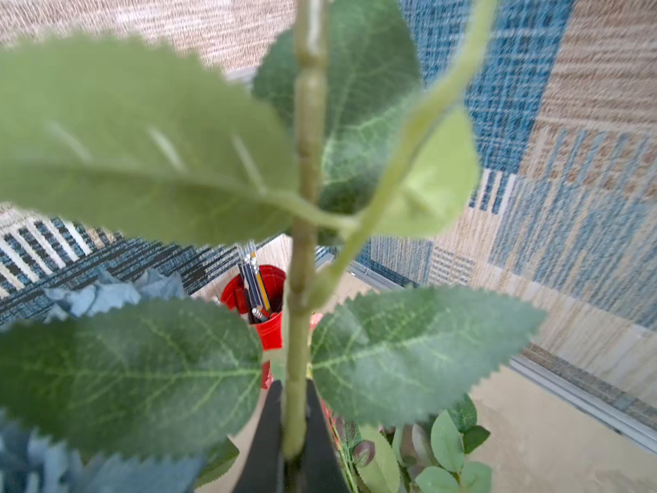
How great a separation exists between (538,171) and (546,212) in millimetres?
53

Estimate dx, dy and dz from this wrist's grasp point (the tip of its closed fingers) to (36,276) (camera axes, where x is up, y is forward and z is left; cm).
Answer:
(1.5, 18.2, 32.6)

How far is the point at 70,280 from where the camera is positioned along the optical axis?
11.98 inches

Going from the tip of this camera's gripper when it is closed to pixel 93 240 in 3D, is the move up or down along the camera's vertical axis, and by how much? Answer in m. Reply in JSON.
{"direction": "up", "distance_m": 0.055}

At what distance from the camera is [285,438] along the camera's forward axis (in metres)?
0.069

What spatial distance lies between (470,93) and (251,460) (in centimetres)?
42.6

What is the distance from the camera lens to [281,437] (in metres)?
0.070

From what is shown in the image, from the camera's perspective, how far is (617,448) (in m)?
0.381

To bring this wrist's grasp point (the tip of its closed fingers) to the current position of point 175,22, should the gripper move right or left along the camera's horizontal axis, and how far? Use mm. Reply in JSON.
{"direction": "left", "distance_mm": 164}

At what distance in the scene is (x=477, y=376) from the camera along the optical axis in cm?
7.7

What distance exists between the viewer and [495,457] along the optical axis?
372mm

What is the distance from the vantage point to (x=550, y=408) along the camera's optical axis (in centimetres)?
41.3

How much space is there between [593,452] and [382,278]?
0.374 meters

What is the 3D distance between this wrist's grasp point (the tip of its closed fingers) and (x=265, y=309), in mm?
303

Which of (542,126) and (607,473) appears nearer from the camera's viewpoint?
(542,126)

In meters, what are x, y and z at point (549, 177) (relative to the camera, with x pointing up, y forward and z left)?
(0.077, 0.363, -0.258)

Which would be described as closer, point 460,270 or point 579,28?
point 579,28

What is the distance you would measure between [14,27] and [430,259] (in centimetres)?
61.2

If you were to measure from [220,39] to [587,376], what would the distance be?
0.677m

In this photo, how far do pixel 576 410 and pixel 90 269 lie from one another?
2.149 feet

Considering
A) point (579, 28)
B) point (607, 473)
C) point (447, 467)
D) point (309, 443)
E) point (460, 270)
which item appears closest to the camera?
point (309, 443)

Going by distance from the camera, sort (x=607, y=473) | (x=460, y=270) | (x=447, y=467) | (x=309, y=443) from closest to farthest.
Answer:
(x=309, y=443)
(x=447, y=467)
(x=607, y=473)
(x=460, y=270)

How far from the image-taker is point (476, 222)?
17.94 inches

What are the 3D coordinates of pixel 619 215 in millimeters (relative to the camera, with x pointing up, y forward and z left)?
(32, 341, -309)

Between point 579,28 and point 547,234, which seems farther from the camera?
point 547,234

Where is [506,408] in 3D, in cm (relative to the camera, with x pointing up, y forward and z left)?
(-20.5, 41.2, -23.5)

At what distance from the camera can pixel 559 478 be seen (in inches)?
14.11
